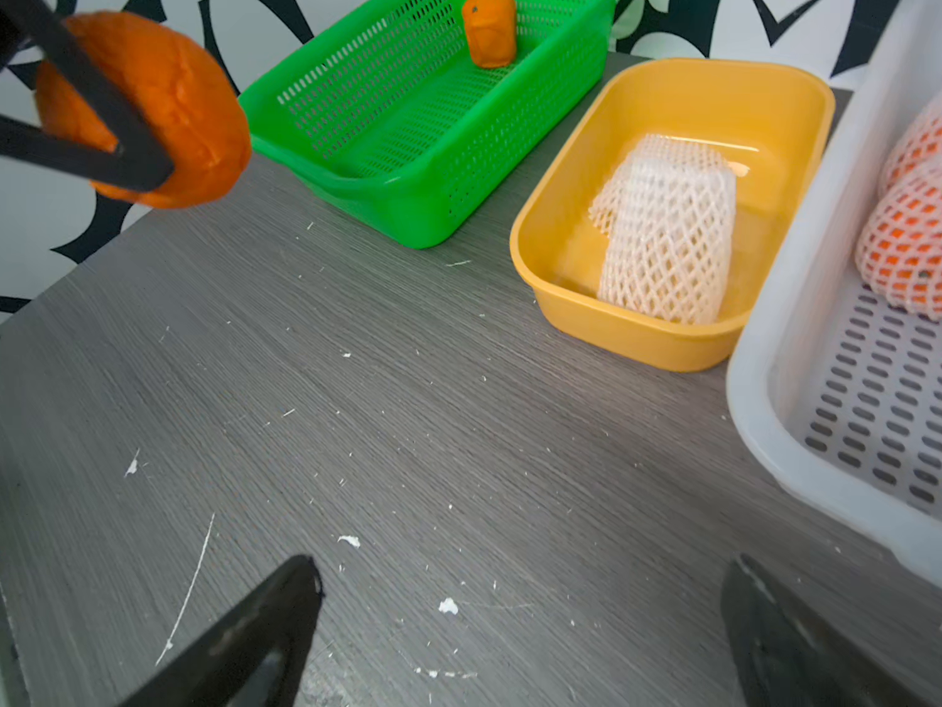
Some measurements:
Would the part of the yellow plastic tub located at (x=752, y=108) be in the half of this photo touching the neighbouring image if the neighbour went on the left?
no

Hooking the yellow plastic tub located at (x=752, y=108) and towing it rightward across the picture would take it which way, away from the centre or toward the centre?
away from the centre

